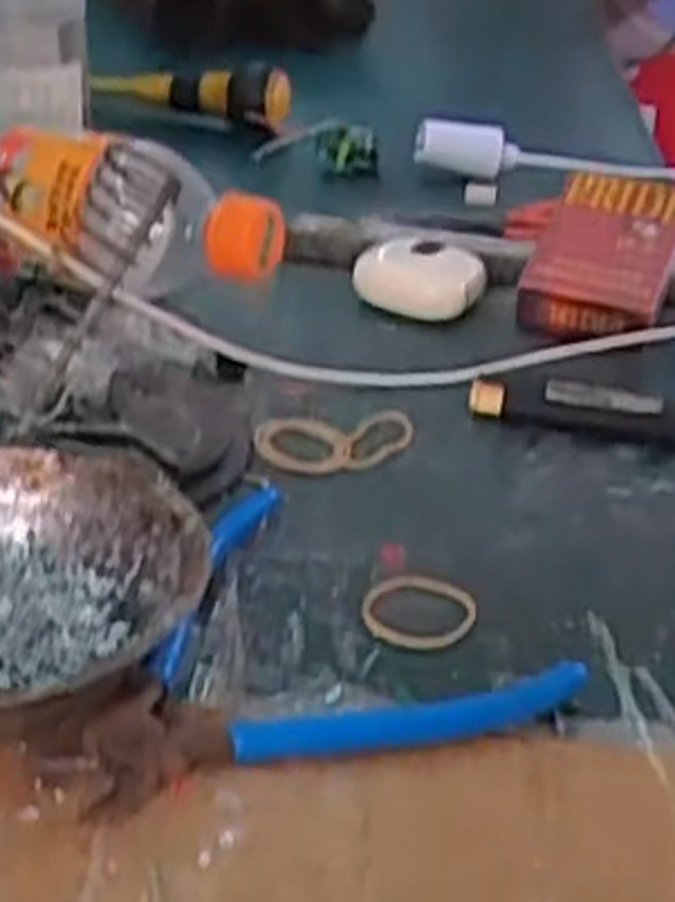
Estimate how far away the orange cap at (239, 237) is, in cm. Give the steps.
Opposite edges: (244, 192), (244, 283)
True size ≈ 3.4 cm
Apparent size = 283 − 192 = 91 px
Focal length ≈ 1360 px
Distance from the camera = focal length × true size ÷ apparent size = 1360 × 3.4 ÷ 91 = 50.8 cm
